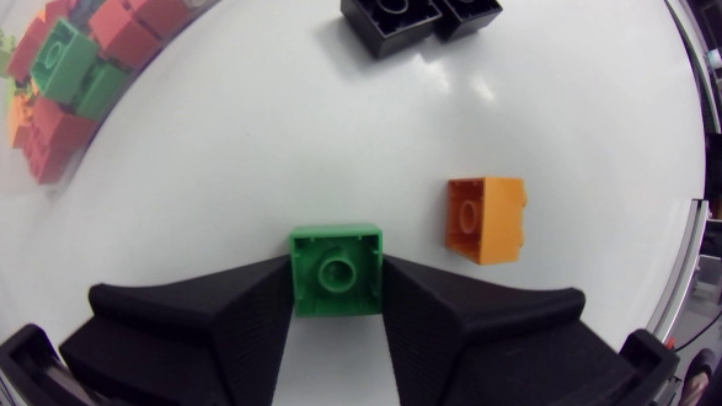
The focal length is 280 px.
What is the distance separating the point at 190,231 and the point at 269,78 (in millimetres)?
79

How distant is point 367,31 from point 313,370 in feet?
0.518

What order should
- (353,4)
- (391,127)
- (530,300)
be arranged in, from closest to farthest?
(530,300), (353,4), (391,127)

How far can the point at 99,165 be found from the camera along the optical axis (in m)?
0.100

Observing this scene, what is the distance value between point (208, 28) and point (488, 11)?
0.448 ft

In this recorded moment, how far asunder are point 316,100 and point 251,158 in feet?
0.123

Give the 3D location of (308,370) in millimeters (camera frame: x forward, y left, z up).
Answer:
(119, 24, -84)

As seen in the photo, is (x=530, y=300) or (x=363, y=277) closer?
(x=530, y=300)

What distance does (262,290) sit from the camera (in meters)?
0.068

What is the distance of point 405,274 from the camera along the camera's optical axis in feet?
0.257

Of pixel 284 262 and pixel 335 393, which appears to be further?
pixel 335 393

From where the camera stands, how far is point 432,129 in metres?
0.119

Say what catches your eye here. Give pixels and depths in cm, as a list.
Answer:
- green brick (336, 271): 10.3 cm

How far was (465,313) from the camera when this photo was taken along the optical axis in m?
0.047

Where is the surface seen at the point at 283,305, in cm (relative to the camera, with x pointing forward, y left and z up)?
(8.9, 2.6, -3.6)

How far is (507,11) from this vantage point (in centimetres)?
12.1

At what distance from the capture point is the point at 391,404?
12.6 centimetres

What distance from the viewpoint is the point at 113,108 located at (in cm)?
9.8
